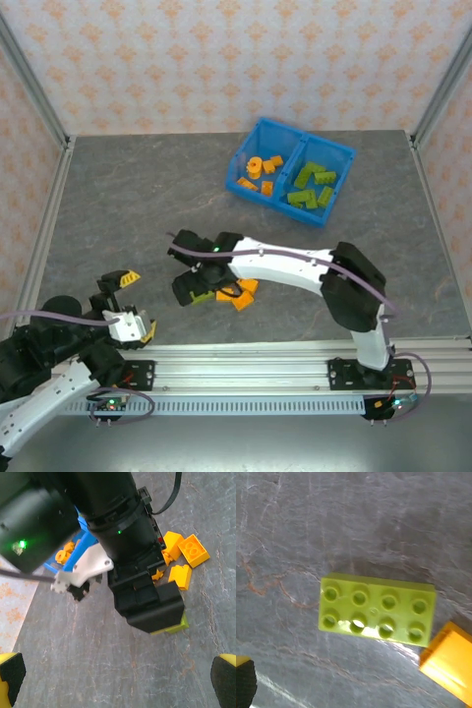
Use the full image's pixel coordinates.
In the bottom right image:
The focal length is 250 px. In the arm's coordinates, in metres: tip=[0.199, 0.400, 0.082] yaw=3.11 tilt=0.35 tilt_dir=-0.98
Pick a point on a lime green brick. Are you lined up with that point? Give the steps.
Lime green brick: at (376, 609)
Where the gripper would land: (386, 626)
Offset right in the image ~ -0.005 m
Offset up in the image ~ 0.008 m
Image right, in the arm's axes = (cos(yaw), sin(yaw)) = (cos(3.11), sin(3.11)) = (-1.000, 0.032)
Image up, in the arm's axes = (-sin(yaw), cos(yaw)) = (-0.032, -1.000)
Move = offset right * image right + offset up * image up = -0.005 * (-1.000, 0.032) + 0.008 * (-0.032, -1.000) = (0.005, -0.008) m
New position = tip + move = (0.199, 0.400) + (0.005, -0.008) = (0.204, 0.392) m
Distance to move = sqrt(0.005**2 + (-0.008)**2) = 0.009 m
Lined up (within 0.02 m)? 0.009 < 0.02, so yes
